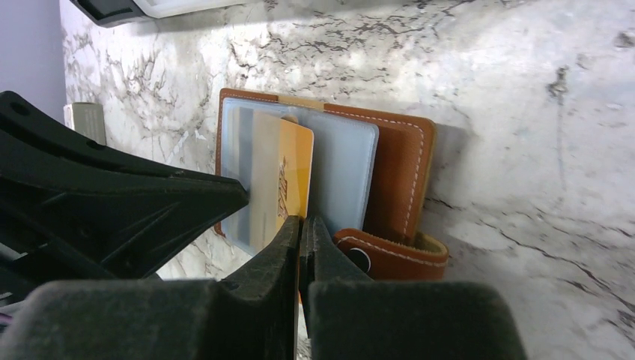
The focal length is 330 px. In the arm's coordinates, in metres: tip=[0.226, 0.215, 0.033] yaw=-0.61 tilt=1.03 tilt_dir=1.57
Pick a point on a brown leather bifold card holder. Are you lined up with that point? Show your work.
Brown leather bifold card holder: at (404, 255)
Where the gripper would land if lowered straight down: (337, 214)
Offset right in the picture ≈ 0.055 m
Offset up in the picture ≈ -0.002 m
Picture right, in the arm's axes = (cos(yaw), sin(yaw)) = (cos(-0.61), sin(-0.61)) = (0.820, -0.573)
Picture up, in the arm's axes = (-sin(yaw), cos(yaw)) = (0.573, 0.820)
Move = offset right * picture right + offset up * picture up = 0.055 * (0.820, -0.573) + (-0.002) * (0.573, 0.820) = (0.044, -0.033) m
Target = tip + move = (0.226, 0.215) + (0.044, -0.033) = (0.270, 0.182) m
Length of the move = sqrt(0.044^2 + (-0.033)^2) = 0.055 m
Lined up (within 0.02 m)? 0.055 >= 0.02, so no
